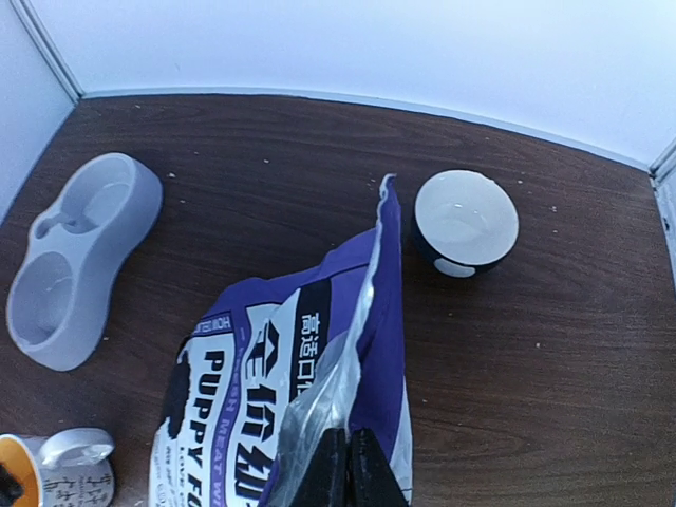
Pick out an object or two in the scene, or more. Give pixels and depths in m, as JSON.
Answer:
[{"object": "bag", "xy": [264, 391], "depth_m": 0.140}]

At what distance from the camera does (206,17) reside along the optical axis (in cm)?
43.3

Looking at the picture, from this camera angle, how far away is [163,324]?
36.3 centimetres

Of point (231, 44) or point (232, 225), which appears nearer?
point (232, 225)

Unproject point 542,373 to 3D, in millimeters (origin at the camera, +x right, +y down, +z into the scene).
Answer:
(213, 131, 328)

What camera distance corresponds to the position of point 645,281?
36.7 centimetres

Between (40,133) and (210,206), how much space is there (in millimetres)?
493

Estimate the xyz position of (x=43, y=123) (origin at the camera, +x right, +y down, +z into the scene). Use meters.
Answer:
(-0.618, -0.265, 0.526)

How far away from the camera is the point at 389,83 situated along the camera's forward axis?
49.5 centimetres

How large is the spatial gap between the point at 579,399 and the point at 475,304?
16.6 cm

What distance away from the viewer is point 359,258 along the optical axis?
5.25 inches

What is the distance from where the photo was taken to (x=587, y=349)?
335mm

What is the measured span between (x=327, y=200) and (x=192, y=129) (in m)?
0.257

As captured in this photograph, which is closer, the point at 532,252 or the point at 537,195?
the point at 532,252

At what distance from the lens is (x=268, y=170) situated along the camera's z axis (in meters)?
0.453

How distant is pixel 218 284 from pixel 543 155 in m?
0.476

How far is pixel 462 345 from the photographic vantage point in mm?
347

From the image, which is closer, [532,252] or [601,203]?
[532,252]
